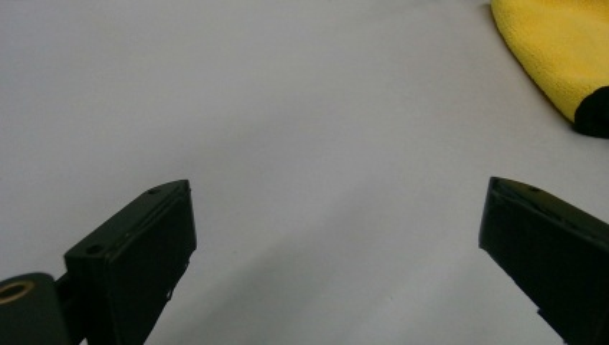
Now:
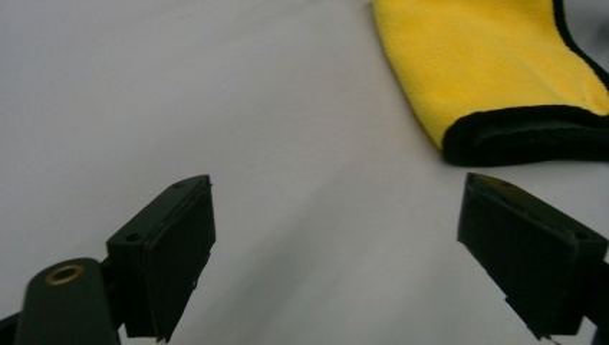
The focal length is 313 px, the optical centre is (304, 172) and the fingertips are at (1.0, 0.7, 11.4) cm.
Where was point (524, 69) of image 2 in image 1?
out of view
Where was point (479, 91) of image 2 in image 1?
[606, 72]
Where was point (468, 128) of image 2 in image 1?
[600, 102]
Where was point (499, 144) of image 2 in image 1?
out of view
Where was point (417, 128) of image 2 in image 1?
[545, 104]
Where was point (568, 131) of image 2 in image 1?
out of view
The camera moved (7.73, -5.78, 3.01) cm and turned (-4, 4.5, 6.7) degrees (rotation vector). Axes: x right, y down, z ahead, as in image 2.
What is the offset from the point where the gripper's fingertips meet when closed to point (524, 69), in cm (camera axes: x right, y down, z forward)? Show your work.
In image 1: out of view, so can't triangulate
Estimated depth: about 22.8 cm
Right of the camera: about 16.2 cm
Down from the camera: about -7.6 cm
From the fingertips = (right, down, depth) - fingertips = (16.2, -7.6, 22.8) - (1.0, 0.7, 11.4) = (15.2, -8.3, 11.4) cm
If I closed now, would that point be between the fingertips? no
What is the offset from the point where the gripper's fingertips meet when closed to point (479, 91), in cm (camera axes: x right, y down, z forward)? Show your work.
In image 1: (606, 72)
Lens distortion: small
Without the rotation = (606, 72) rotated by (4, -4.5, -6.7) degrees = (555, 23)
Shift in x = 555 - 479 = 76 px
Pixels from centre = 555 - 304 = 251 px
Depth = (focal length * move right - pixels from centre * move ahead) / shift = (313 * 7.73 - 251 * 3.01) / 76 = (2419.49 - 755.51) / 76 = 1663.98 / 76 = 21.9 cm
Right of the camera = (x - centre x) * depth / focal length = (479 - 304) * 21.9 / 313 = 12.2 cm
Down from the camera = (y - centre y) * depth / focal length = (91 - 172) * 21.9 / 313 = -5.7 cm
From the fingertips = (right, down, depth) - fingertips = (12.2, -5.7, 21.9) - (1.0, 0.7, 11.4) = (11.2, -6.4, 10.5) cm
If I closed now, would that point be between the fingertips? no
